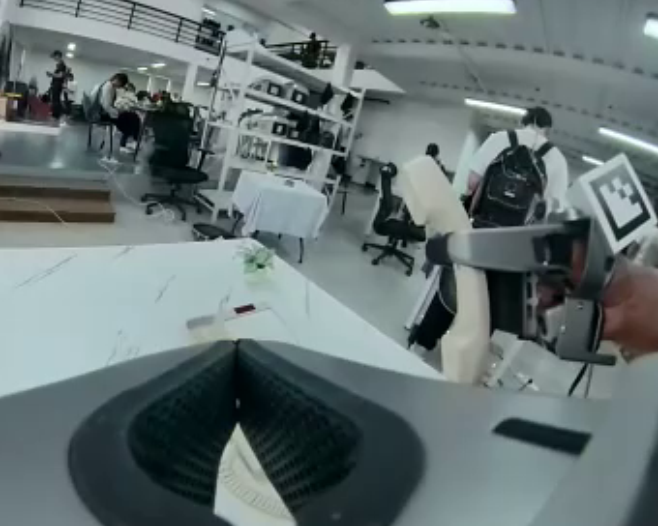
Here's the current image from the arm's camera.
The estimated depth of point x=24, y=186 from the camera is 4.9 ft.
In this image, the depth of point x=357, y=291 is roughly 8.7 ft.
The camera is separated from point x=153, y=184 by 9.3 ft.
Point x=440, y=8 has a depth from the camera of 6.7 ft.
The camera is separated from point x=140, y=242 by 6.5 ft.
